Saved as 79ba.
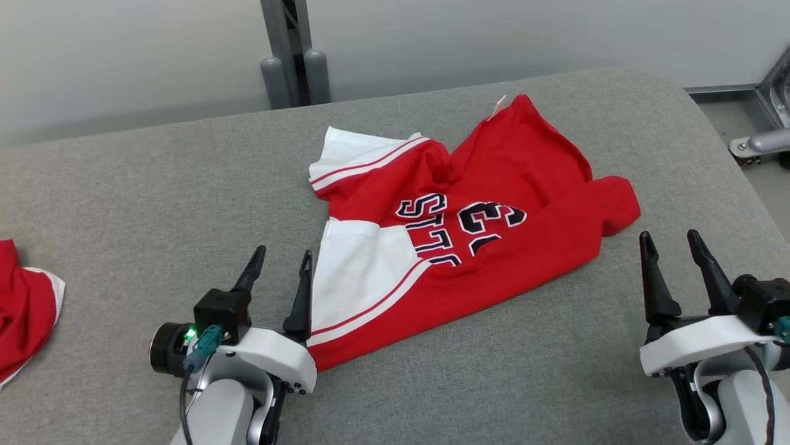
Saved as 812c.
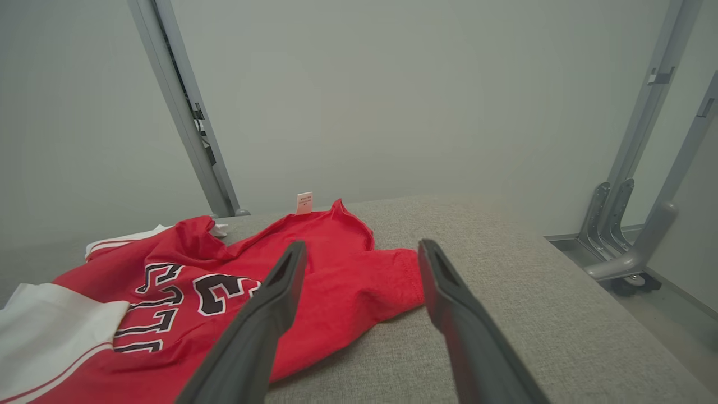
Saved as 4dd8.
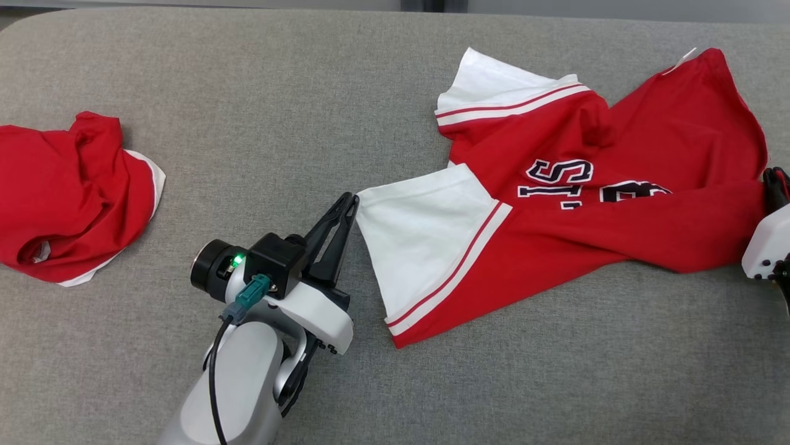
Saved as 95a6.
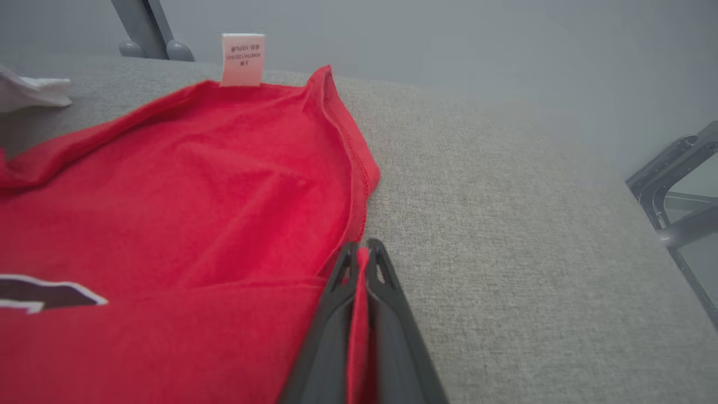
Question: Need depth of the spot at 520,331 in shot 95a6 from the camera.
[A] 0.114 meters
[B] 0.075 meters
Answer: A

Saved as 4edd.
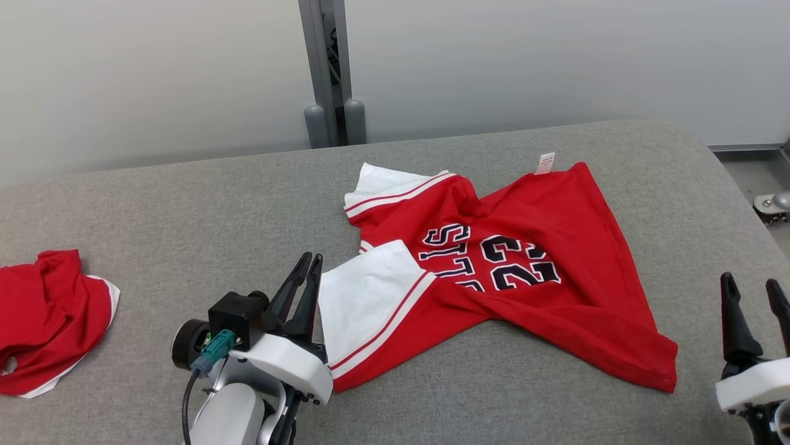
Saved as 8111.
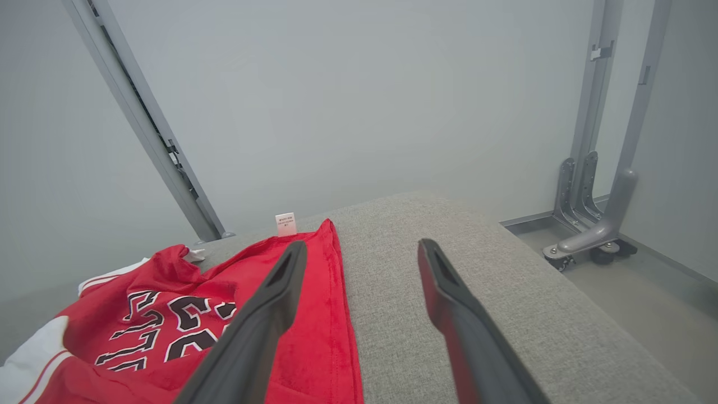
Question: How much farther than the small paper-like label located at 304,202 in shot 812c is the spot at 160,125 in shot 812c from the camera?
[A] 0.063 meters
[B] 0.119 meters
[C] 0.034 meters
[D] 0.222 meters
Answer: D

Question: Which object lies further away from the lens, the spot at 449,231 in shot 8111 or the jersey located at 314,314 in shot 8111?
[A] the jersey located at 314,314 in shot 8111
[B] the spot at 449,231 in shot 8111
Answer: B

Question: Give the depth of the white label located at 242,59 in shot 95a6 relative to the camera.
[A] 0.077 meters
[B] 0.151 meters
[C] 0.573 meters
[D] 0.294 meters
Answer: B

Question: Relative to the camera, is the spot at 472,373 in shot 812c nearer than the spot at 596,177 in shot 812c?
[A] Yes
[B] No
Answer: A

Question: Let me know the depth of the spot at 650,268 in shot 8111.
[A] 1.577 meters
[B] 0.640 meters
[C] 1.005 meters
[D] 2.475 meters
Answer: B

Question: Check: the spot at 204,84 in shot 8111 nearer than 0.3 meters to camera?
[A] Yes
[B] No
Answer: B

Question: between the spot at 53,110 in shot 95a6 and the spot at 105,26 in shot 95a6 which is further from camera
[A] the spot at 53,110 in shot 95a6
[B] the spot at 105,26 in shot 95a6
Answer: B

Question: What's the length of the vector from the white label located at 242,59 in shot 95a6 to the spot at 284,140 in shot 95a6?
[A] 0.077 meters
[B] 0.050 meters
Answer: B

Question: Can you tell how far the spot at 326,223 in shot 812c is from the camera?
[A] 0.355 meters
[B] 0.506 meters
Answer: A

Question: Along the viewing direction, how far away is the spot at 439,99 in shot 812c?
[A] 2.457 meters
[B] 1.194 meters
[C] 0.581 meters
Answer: C

